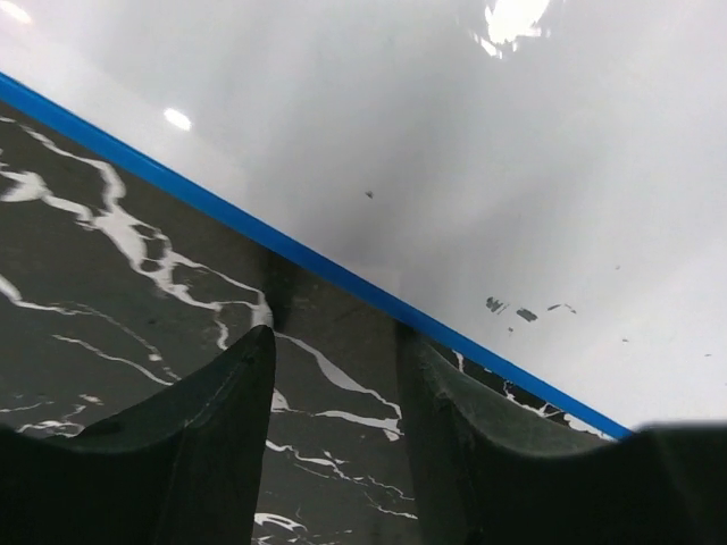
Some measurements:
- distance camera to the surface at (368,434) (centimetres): 18.1
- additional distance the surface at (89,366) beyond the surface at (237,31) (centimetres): 6.3
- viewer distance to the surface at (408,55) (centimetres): 10.0
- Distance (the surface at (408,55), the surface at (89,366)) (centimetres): 14.1
